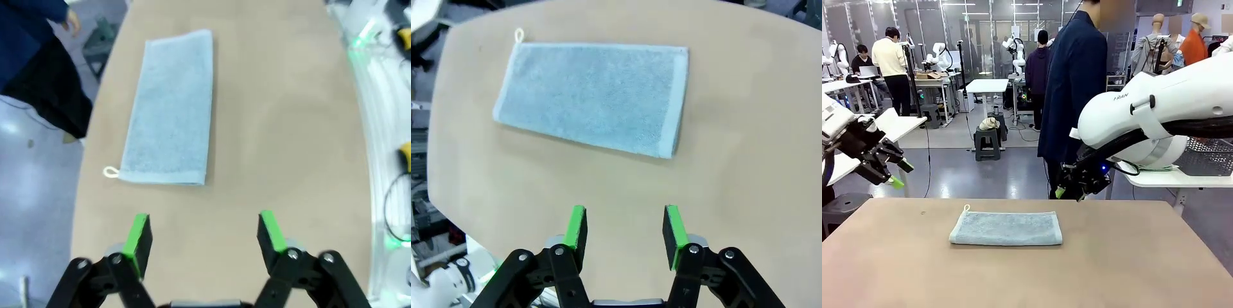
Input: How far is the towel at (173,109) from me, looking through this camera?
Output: About 461 millimeters
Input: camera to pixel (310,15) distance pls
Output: About 505 millimeters
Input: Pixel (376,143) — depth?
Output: About 534 millimeters
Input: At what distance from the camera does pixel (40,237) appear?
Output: About 1333 millimeters
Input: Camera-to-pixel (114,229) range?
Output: About 406 millimeters
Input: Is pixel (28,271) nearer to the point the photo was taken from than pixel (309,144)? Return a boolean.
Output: False
